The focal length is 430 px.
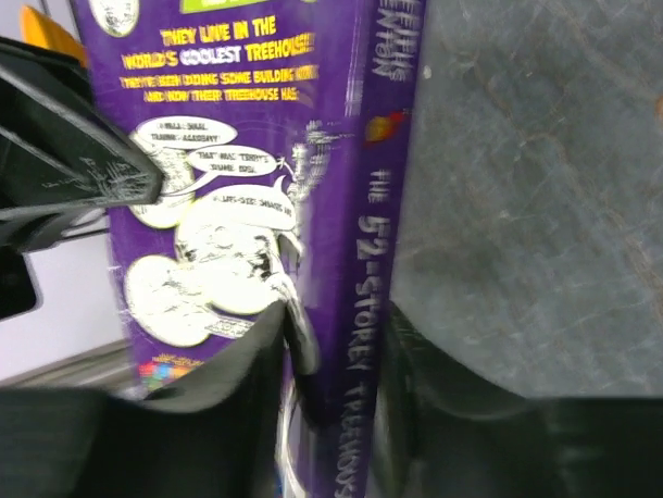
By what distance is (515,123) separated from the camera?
0.710 feet

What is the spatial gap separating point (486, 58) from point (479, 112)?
0.090 feet

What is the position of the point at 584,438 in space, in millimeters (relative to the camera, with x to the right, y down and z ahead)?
(19, 14, 31)

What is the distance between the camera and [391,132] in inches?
3.85

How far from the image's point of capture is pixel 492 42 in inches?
8.47

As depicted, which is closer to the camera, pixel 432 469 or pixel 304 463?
pixel 432 469

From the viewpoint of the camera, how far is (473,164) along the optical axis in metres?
0.245

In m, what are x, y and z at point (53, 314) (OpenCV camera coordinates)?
(-0.421, 0.100, 0.647)

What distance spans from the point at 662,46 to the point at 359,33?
0.458 ft

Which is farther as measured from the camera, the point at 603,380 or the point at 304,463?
the point at 603,380

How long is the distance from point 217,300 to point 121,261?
5.1cm

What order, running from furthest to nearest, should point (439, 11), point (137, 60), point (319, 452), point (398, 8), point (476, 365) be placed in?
point (476, 365)
point (439, 11)
point (137, 60)
point (319, 452)
point (398, 8)

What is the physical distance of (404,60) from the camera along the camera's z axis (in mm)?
94

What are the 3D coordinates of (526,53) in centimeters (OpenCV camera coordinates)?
(9.4, -9.4, 20.2)

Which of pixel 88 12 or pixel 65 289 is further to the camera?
pixel 65 289

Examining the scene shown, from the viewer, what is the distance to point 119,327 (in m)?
0.683

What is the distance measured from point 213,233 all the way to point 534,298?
0.177m

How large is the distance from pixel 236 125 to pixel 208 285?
2.44 inches

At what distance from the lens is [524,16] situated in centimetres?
19.8

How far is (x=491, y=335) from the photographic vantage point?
0.268 meters

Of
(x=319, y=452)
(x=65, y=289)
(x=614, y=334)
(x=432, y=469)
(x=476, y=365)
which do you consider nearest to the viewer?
(x=432, y=469)

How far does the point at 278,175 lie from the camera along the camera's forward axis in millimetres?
131

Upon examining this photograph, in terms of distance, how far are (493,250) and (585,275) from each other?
0.054 metres
